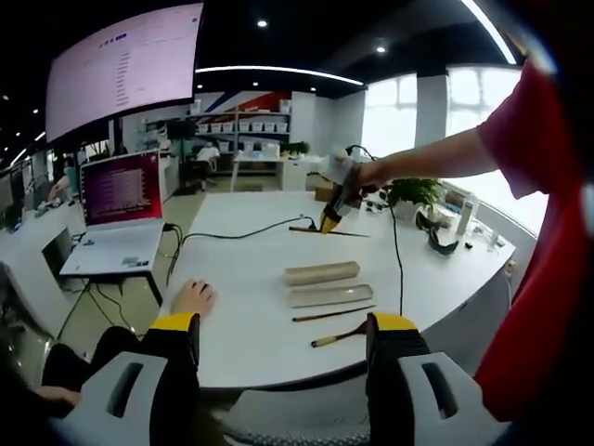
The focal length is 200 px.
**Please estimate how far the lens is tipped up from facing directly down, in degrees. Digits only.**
65

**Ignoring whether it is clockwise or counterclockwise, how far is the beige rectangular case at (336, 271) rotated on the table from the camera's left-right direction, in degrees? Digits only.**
15

